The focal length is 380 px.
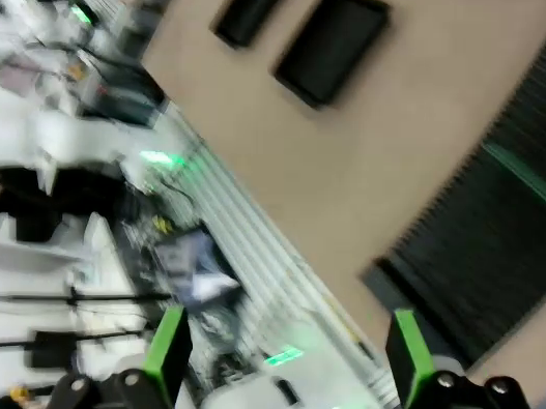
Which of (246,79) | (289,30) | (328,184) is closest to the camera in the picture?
(328,184)

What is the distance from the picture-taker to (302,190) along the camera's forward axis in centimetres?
56.4

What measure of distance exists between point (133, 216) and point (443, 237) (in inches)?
40.82

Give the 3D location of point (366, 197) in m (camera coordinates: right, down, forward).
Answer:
(0.126, -0.010, 0.490)

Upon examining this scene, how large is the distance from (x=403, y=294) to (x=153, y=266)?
837mm

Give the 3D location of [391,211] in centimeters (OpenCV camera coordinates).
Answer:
(15.3, 0.9, 46.3)

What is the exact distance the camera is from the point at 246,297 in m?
0.81

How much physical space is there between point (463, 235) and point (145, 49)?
2520 mm

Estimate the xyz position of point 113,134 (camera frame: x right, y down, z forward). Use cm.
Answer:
(-43.8, -19.4, 94.3)

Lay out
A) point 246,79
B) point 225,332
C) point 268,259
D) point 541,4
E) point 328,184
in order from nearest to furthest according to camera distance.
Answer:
point 541,4 < point 328,184 < point 246,79 < point 268,259 < point 225,332

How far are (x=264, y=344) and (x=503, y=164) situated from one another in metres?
0.60

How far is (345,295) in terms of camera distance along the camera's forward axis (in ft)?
1.63

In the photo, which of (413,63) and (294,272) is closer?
(413,63)

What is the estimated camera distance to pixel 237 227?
0.85 metres

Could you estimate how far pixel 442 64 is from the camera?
1.389 feet

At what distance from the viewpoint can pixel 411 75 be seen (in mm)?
453

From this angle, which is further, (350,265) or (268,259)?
(268,259)

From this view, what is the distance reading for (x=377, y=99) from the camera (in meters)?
0.49

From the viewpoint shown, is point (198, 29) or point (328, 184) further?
point (198, 29)

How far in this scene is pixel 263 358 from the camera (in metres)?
0.74

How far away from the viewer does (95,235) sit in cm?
134.0

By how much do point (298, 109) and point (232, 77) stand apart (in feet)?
0.66

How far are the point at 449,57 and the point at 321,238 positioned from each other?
1.017 ft
